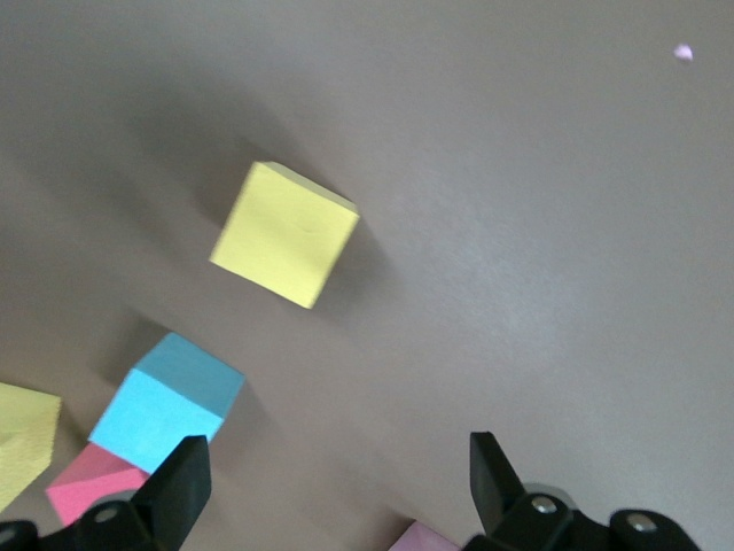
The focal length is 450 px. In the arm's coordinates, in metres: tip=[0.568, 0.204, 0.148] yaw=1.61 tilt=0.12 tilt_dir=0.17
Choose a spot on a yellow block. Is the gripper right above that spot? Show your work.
Yellow block: at (287, 232)
Where the gripper would land: (348, 310)
Gap right in the image ≈ -0.030 m
Gap up in the image ≈ 0.064 m
Image right, in the arm's axes = (cos(yaw), sin(yaw)) = (cos(1.61), sin(1.61)) = (-0.039, 0.999)
Image up, in the arm's axes = (-sin(yaw), cos(yaw)) = (-0.999, -0.039)
Move = gap right × image right + gap up × image up = -0.030 × (-0.039, 0.999) + 0.064 × (-0.999, -0.039) = (-0.063, -0.032) m
Target = tip + move = (0.568, 0.204) + (-0.063, -0.032) = (0.505, 0.172) m
Length of the move = √((-0.063)² + (-0.032)²) = 0.071 m
Lined up (within 0.02 m)? 0.071 ≥ 0.02, so no
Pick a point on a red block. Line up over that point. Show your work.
Red block: at (98, 473)
Where the gripper would land: (348, 310)
Gap right in the image ≈ -0.161 m
Gap up in the image ≈ -0.089 m
Image right, in the arm's axes = (cos(yaw), sin(yaw)) = (cos(1.61), sin(1.61)) = (-0.039, 0.999)
Image up, in the arm's axes = (-sin(yaw), cos(yaw)) = (-0.999, -0.039)
Move = gap right × image right + gap up × image up = -0.161 × (-0.039, 0.999) + (-0.089) × (-0.999, -0.039) = (0.095, -0.157) m
Target = tip + move = (0.568, 0.204) + (0.095, -0.157) = (0.663, 0.047) m
Length of the move = √(0.095² + (-0.157)²) = 0.184 m
Lined up before moving (within 0.02 m)? 0.184 ≥ 0.02, so no
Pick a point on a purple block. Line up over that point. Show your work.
Purple block: at (419, 534)
Where the gripper would land: (348, 310)
Gap right in the image ≈ 0.052 m
Gap up in the image ≈ -0.187 m
Image right, in the arm's axes = (cos(yaw), sin(yaw)) = (cos(1.61), sin(1.61)) = (-0.039, 0.999)
Image up, in the arm's axes = (-sin(yaw), cos(yaw)) = (-0.999, -0.039)
Move = gap right × image right + gap up × image up = 0.052 × (-0.039, 0.999) + (-0.187) × (-0.999, -0.039) = (0.185, 0.059) m
Target = tip + move = (0.568, 0.204) + (0.185, 0.059) = (0.753, 0.263) m
Length of the move = √(0.185² + 0.059²) = 0.194 m
Lined up before moving (within 0.02 m)? 0.194 ≥ 0.02, so no
